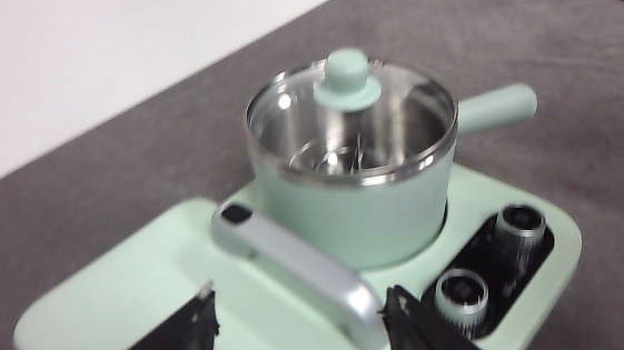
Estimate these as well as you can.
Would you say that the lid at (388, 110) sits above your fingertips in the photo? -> Yes.
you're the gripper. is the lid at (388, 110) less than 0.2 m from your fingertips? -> No.
